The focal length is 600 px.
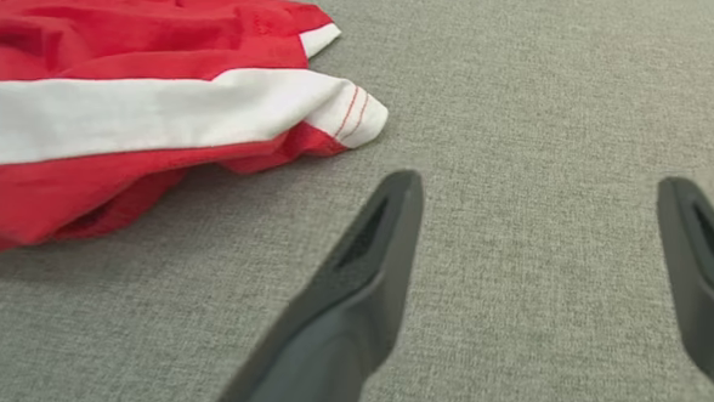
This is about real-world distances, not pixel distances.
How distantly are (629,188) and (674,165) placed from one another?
0.092ft

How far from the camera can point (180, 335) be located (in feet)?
0.675

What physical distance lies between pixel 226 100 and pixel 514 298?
4.61 inches

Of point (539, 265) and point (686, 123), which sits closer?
point (539, 265)

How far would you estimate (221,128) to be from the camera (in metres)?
0.207

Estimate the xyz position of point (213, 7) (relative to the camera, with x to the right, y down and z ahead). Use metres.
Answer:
(-0.066, -0.091, 0.299)

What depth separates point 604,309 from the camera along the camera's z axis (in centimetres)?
19.5

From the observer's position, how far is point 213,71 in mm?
227

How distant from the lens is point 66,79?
0.192 meters

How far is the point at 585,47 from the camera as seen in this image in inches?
12.02

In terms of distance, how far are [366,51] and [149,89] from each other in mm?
134

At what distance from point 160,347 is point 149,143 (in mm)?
62

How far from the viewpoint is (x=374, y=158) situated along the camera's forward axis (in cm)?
25.0

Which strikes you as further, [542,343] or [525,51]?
[525,51]

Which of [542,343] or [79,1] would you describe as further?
[79,1]

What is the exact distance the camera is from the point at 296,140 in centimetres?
23.8

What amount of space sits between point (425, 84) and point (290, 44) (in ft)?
0.208

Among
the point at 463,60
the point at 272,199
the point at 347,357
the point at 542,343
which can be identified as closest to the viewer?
the point at 347,357

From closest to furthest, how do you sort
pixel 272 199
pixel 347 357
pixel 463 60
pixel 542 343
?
pixel 347 357 → pixel 542 343 → pixel 272 199 → pixel 463 60

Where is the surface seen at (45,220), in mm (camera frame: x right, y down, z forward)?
(-87, 5, 197)

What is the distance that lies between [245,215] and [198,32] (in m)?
0.081

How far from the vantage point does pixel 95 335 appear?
0.209 meters

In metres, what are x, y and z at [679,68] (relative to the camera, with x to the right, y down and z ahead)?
(0.171, -0.072, 0.288)
